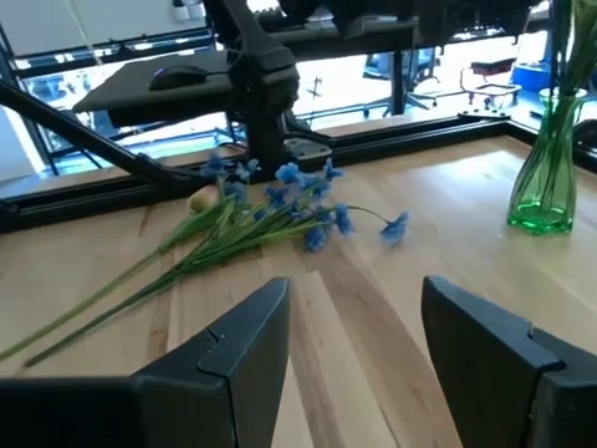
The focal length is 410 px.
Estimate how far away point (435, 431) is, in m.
0.229
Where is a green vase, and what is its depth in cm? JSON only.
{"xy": [544, 191], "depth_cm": 38.6}
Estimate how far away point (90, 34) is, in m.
2.424
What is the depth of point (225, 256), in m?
0.396
